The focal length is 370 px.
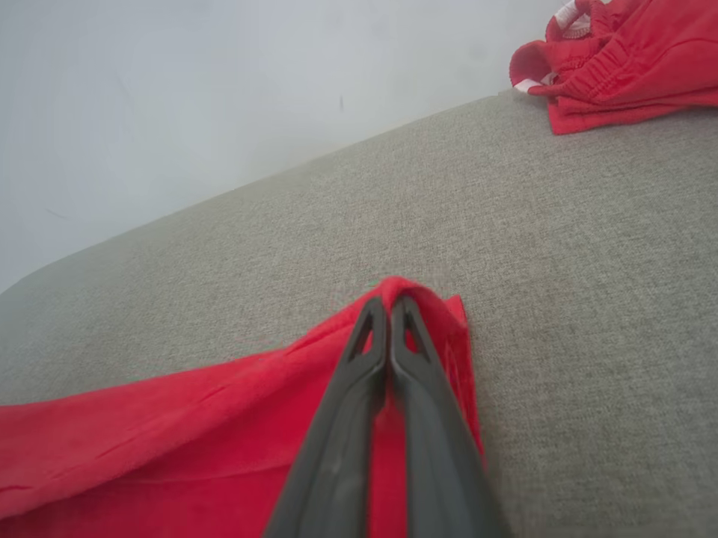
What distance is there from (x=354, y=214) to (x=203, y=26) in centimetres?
35.4

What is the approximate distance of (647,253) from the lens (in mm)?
134

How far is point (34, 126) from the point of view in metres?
0.552

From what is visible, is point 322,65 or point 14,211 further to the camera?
point 14,211

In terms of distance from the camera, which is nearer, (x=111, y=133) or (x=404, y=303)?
(x=404, y=303)

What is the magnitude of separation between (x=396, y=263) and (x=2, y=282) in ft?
3.273

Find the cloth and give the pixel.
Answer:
(148, 426)

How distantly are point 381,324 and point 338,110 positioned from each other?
448 millimetres

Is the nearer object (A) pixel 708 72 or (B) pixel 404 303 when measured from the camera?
(B) pixel 404 303

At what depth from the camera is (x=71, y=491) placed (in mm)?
173

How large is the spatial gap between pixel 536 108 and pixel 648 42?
0.243ft

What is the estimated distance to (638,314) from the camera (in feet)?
0.397

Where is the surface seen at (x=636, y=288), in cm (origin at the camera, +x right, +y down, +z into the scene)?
(10.5, 0.8, 12.7)

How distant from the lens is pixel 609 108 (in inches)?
7.35

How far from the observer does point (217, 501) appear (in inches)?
5.71

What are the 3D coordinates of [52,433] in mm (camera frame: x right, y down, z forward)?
(-158, 85, 202)

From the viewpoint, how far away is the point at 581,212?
161 mm

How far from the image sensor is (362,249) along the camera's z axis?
8.18 inches
